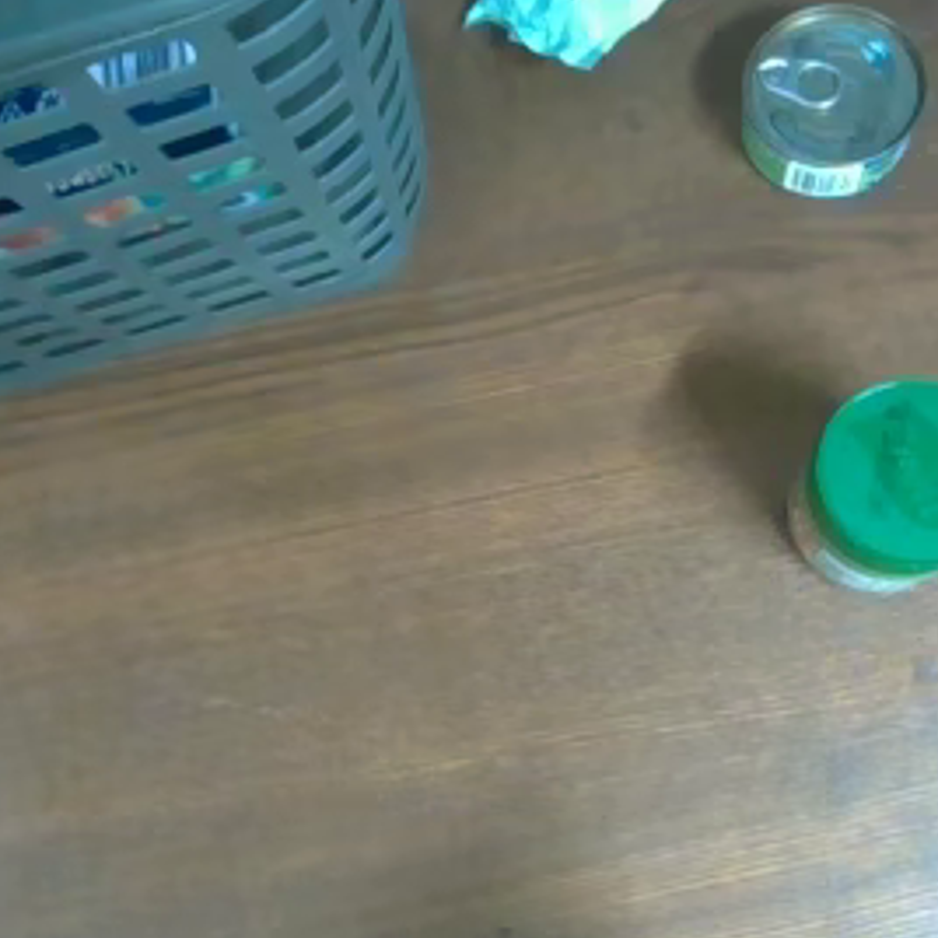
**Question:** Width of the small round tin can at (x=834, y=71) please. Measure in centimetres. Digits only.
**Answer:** 7.3

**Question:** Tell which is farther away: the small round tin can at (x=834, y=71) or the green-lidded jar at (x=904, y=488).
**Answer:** small round tin can

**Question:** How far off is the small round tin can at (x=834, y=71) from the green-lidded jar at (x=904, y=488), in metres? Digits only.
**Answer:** 0.196

